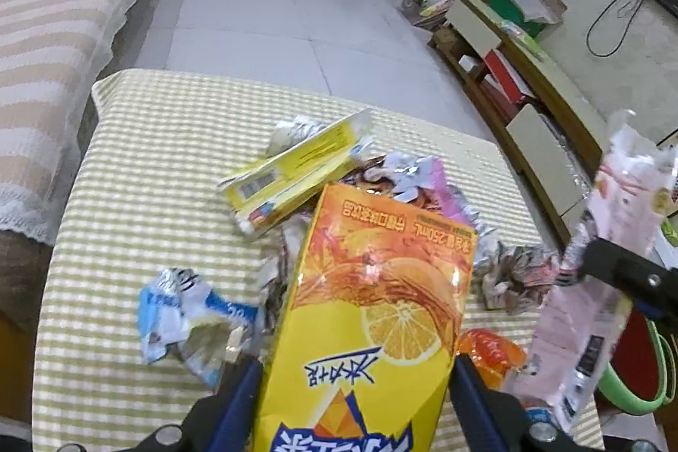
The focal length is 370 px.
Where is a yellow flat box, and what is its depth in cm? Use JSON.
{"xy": [294, 168], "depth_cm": 27.7}
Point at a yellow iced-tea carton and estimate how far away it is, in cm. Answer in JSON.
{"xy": [360, 323], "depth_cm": 10.3}
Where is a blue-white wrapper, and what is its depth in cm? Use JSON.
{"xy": [187, 317], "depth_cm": 19.2}
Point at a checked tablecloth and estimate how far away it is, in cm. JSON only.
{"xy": [121, 228], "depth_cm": 24.0}
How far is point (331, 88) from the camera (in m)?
1.205
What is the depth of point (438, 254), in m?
0.111
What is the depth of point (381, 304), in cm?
10.5
